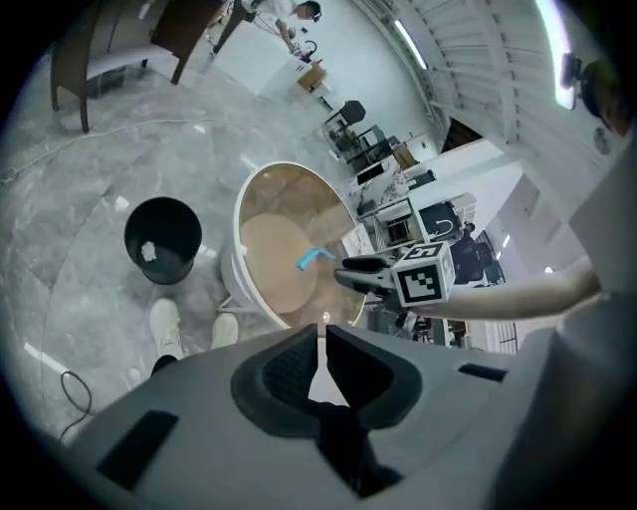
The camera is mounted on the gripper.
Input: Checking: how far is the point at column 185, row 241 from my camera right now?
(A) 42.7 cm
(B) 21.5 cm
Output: (A) 42.7 cm
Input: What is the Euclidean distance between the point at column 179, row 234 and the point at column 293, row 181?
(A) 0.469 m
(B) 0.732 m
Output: (A) 0.469 m
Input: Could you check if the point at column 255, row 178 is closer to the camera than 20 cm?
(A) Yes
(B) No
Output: (B) No
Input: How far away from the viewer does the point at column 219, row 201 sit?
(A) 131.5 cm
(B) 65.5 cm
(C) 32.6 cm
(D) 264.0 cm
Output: (B) 65.5 cm
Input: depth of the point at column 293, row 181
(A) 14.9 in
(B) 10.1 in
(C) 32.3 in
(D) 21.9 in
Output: (D) 21.9 in
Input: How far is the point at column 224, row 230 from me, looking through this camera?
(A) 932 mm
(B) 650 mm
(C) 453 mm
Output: (B) 650 mm
